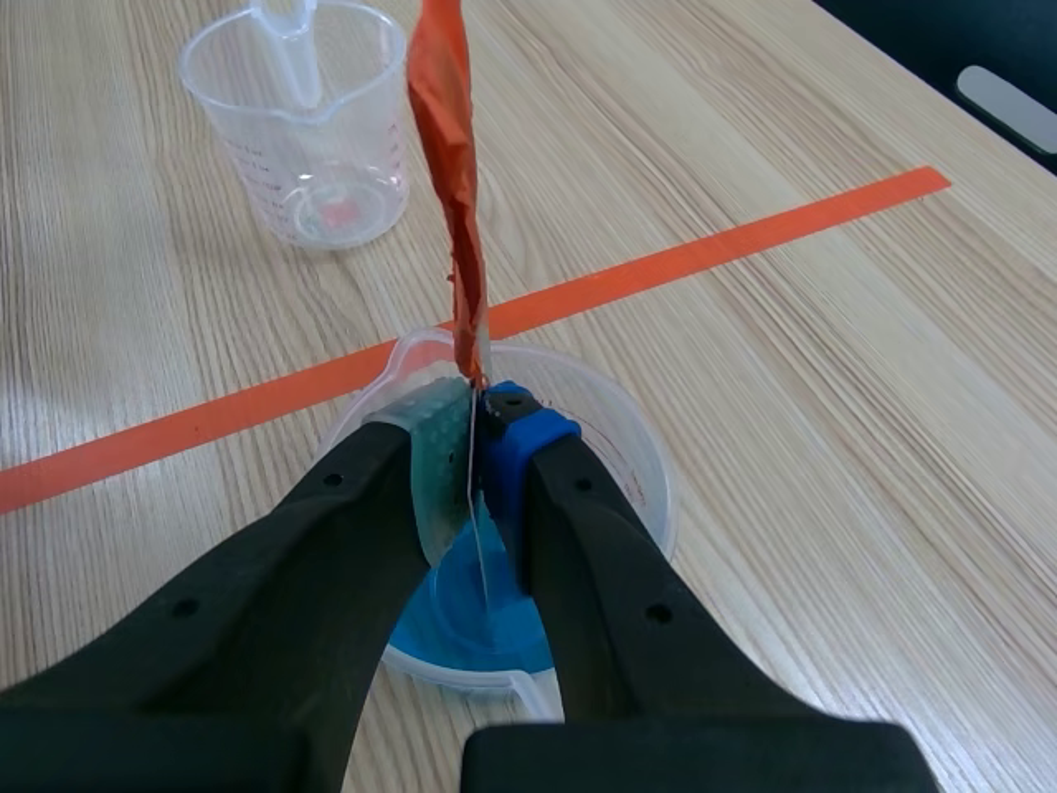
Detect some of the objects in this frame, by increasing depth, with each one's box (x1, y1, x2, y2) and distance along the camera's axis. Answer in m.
1. clear plastic measuring cup: [317, 329, 675, 720], 0.209 m
2. blue liquid: [390, 510, 553, 672], 0.217 m
3. orange tape strip: [0, 167, 950, 514], 0.257 m
4. clear plastic bowl: [317, 329, 675, 720], 0.274 m
5. clear plastic measuring cup: [178, 0, 408, 248], 0.279 m

